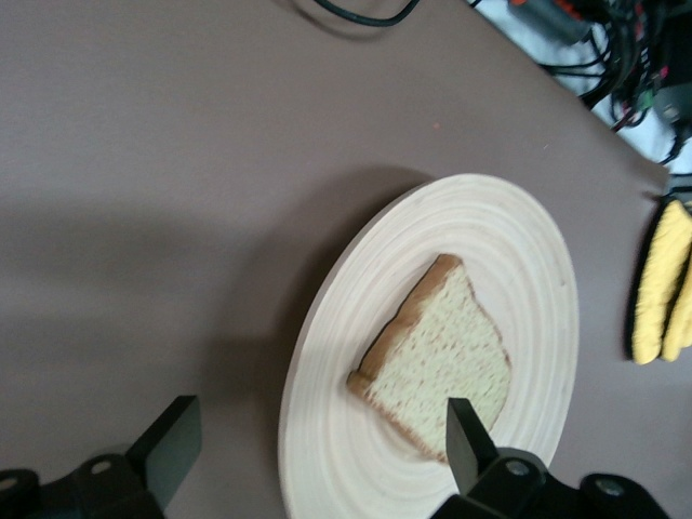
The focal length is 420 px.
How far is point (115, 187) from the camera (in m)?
0.199
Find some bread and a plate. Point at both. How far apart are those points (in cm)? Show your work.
Bread: pixel (438, 351), depth ≈ 29.1 cm
Plate: pixel (347, 467), depth ≈ 27.0 cm
Difference in the image plane ≈ 9.5 cm
Depth difference = 29.1 − 27.0 = 2.1 cm
Total distance = √(difference in the image plane² + depth difference²) = √(9.5² + 2.1²) = 9.7 cm
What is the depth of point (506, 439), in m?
0.369
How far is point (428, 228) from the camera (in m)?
0.280
